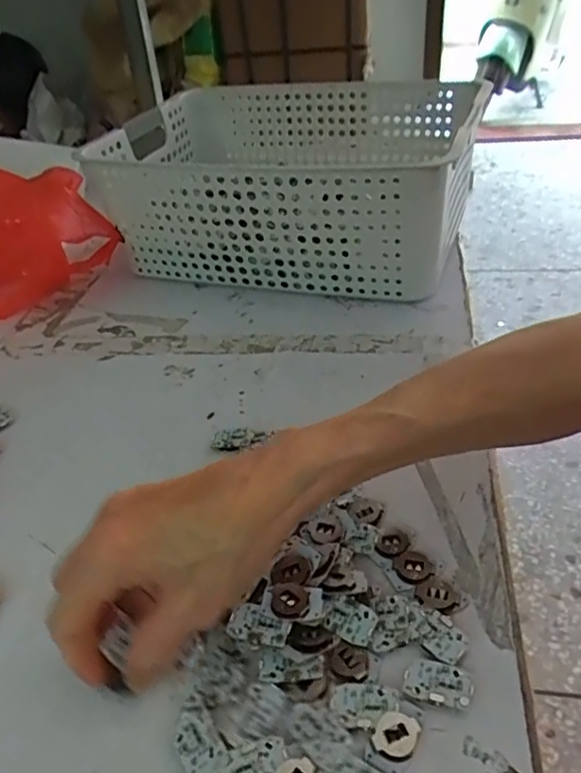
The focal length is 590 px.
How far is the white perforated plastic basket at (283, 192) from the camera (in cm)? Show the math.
Opposite edges: (78, 159), (472, 159)
True span ≈ 40.4 cm
Apparent span = 472 - 78 = 394 px
Distance = focal length × true span / apparent span = 590 × 40.4 / 394 = 60.5 cm
